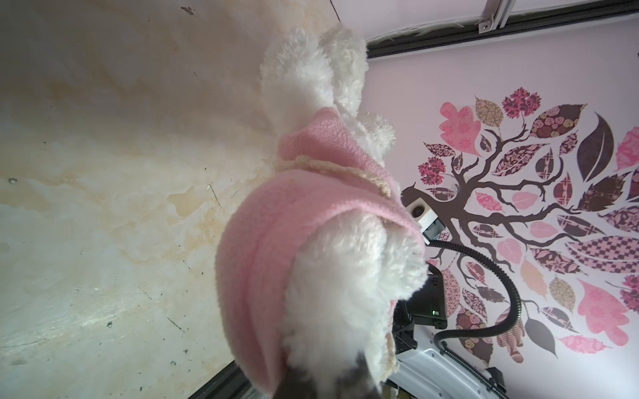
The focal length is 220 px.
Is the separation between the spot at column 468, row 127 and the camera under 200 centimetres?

yes

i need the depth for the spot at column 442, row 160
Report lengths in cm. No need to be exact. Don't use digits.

seventy-one centimetres

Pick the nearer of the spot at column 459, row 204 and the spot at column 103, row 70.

the spot at column 103, row 70

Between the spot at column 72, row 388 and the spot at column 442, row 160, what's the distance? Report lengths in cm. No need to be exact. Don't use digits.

eighty-two centimetres

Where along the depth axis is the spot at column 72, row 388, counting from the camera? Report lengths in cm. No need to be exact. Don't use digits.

seventeen centimetres

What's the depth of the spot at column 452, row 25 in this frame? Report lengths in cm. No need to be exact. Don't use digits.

seventy centimetres

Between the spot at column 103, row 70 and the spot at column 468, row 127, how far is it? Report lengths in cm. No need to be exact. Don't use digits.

eighty-one centimetres

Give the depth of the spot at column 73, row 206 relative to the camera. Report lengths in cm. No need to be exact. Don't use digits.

seventeen centimetres

